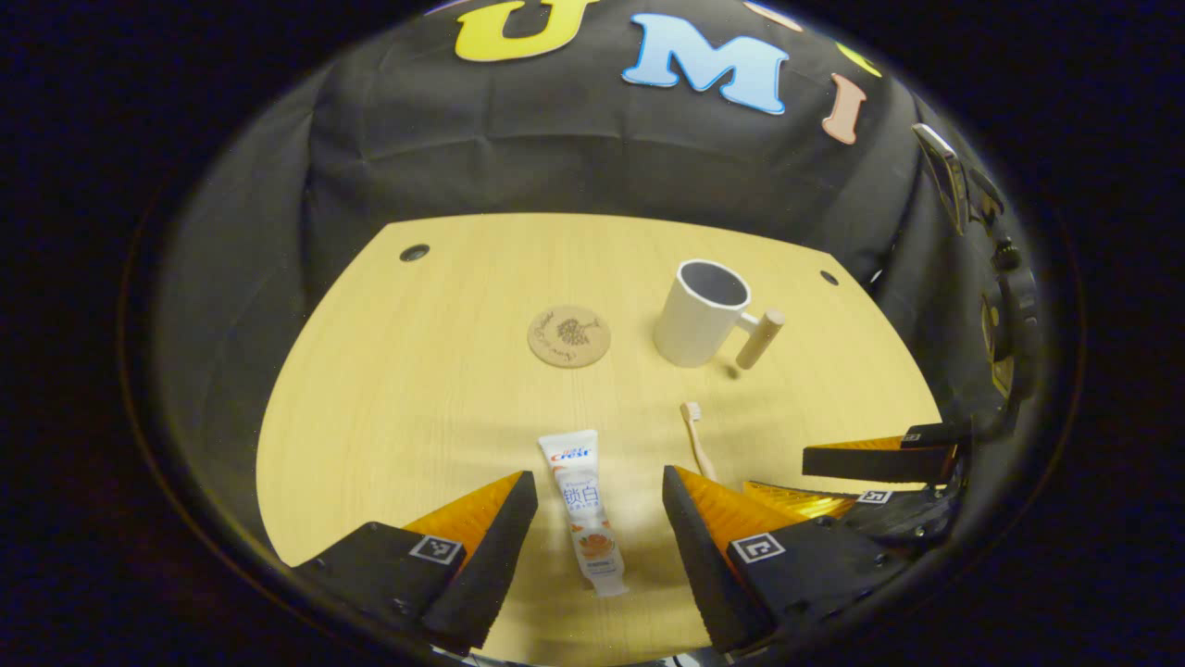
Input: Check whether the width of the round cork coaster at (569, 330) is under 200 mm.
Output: Yes.
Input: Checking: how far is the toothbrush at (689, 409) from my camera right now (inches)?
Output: Approximately 10.6 in.
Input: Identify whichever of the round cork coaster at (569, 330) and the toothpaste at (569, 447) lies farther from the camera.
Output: The round cork coaster.
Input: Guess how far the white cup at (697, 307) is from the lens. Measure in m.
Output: Approximately 0.254 m.
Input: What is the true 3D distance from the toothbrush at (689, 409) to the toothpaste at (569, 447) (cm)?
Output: Approximately 12.2 cm.
